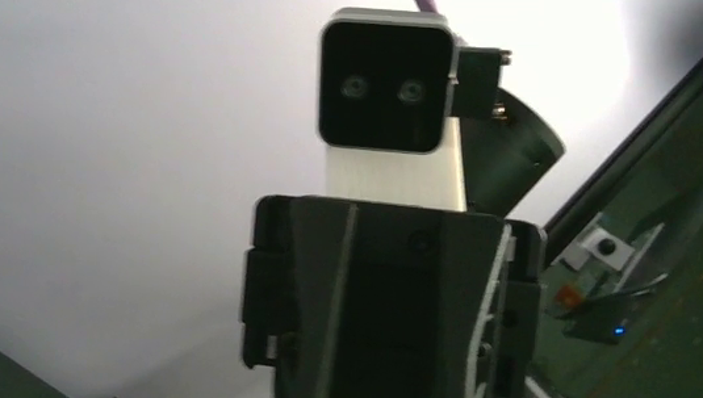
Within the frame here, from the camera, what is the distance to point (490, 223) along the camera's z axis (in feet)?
0.573

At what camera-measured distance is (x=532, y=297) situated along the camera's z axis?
191 mm

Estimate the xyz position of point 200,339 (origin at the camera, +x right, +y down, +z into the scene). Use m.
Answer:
(-0.195, 0.181, 0.724)

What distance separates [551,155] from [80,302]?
607 mm

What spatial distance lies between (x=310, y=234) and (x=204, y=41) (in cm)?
54.8

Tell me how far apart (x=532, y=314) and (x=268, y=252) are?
90mm

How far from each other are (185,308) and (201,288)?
3.2 centimetres

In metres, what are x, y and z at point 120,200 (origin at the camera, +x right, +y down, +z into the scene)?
(-0.277, 0.001, 0.669)

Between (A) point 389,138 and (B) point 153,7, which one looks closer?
(A) point 389,138

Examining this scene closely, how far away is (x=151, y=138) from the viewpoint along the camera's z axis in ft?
2.179

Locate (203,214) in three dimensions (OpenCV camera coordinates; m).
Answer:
(-0.183, 0.019, 0.694)

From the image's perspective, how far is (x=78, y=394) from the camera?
27.65 inches

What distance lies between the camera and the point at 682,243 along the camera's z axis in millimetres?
624

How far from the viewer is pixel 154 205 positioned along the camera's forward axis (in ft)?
2.228

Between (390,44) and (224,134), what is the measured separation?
531 mm

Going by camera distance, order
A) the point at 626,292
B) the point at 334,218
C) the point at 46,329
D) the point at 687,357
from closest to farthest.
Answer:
the point at 334,218 < the point at 626,292 < the point at 46,329 < the point at 687,357

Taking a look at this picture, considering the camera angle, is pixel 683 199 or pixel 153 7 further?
pixel 683 199

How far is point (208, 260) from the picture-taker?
0.706 metres

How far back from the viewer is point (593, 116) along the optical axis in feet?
2.538

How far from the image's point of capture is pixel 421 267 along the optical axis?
0.176 metres

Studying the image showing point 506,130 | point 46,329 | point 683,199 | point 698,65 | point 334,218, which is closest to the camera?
point 334,218

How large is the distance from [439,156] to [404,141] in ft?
0.043

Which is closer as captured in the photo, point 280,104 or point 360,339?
point 360,339
